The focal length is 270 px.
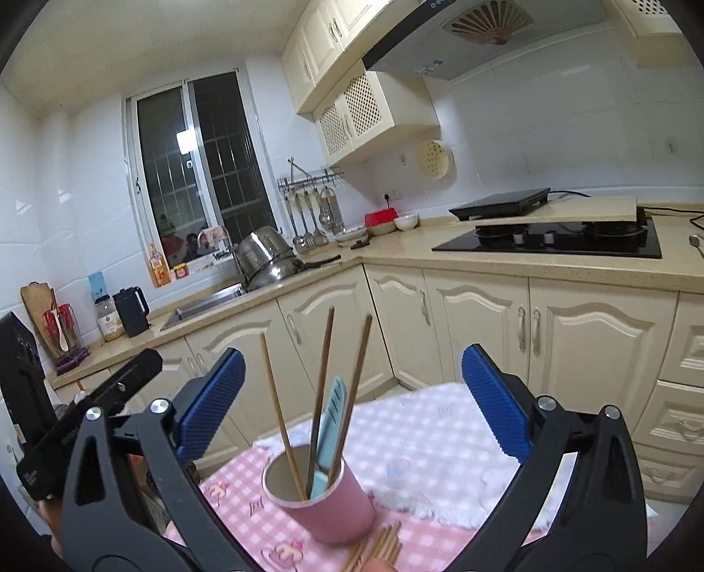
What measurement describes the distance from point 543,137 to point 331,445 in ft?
3.962

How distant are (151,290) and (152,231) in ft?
1.196

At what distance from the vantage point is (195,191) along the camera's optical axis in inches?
57.34

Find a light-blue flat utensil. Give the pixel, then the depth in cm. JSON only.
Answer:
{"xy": [332, 423], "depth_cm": 21.0}

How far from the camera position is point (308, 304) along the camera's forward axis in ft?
3.825

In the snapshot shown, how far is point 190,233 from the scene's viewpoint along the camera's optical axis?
57.69 inches

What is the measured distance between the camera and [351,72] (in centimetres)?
116.3

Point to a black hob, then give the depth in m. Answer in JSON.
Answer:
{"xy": [549, 238], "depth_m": 0.574}

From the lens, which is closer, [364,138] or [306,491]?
[306,491]

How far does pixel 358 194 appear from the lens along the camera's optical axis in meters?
1.889

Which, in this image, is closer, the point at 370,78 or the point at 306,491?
the point at 306,491

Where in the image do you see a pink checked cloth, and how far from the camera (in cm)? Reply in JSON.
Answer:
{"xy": [430, 440], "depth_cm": 29.5}

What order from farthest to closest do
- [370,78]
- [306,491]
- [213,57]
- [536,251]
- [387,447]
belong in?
[213,57], [370,78], [536,251], [387,447], [306,491]

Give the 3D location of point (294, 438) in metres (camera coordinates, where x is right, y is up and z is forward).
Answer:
(-0.094, -0.264, 0.361)

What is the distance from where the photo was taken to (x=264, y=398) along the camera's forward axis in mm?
1083

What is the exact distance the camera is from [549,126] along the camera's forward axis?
75.7cm

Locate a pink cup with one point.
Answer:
(335, 515)

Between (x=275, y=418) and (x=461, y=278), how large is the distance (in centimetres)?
102.9

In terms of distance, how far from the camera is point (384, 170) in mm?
1761

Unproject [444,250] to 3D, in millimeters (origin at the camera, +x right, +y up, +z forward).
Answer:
(306, 69, 889)

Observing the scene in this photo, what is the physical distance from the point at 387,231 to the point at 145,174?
1.659m
